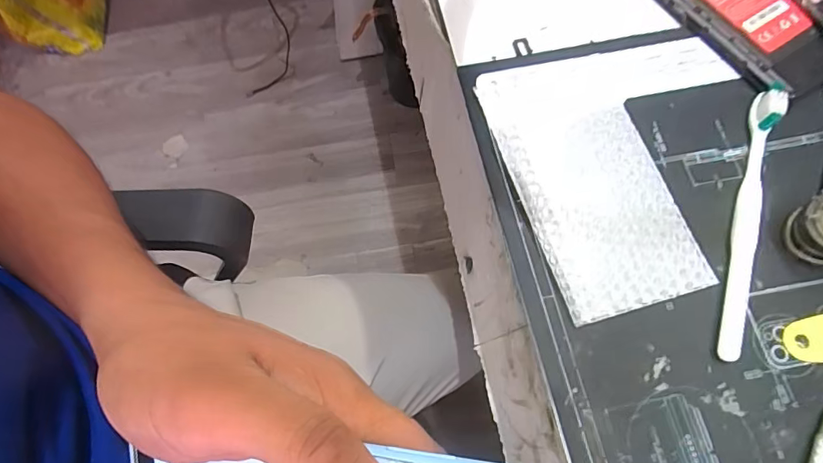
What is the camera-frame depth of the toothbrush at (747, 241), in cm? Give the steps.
Opposite edges: (772, 89), (721, 361)
Physical span parallel to the image plane ≈ 16.8 cm
Apparent span = √((772 − 721)² + (361 − 89)²) = 277 px
Focal length ≈ 460 px
Distance = focal length × physical span ÷ apparent span = 460 × 16.8 ÷ 277 = 27.9 cm
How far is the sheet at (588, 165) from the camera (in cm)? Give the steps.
Opposite edges: (599, 54), (599, 322)
Physical span parallel to the image plane ≈ 17.2 cm
Apparent span = 322 − 54 = 268 px
Distance = focal length × physical span ÷ apparent span = 460 × 17.2 ÷ 268 = 29.5 cm
